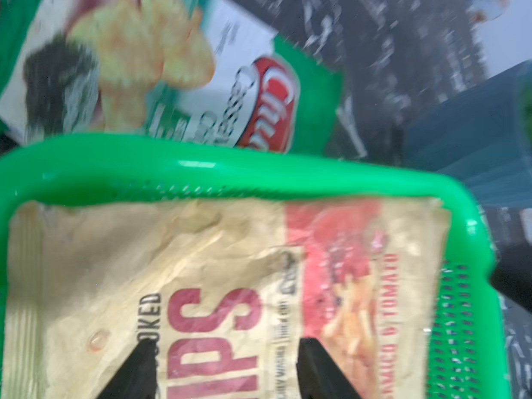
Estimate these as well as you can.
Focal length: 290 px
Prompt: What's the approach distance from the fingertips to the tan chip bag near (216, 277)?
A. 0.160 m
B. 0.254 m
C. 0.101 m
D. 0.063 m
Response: D

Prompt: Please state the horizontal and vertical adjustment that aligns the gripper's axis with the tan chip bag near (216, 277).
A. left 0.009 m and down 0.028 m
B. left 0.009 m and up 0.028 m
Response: A

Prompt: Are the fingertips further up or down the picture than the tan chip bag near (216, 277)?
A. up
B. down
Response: B

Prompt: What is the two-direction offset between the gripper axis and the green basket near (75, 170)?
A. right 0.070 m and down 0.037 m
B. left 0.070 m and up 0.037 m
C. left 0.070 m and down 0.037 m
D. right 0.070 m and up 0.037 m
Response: B

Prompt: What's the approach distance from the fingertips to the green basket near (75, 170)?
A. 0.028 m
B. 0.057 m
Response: B

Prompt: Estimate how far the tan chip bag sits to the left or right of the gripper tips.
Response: Left 0.009 m

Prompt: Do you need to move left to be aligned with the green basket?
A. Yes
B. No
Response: A

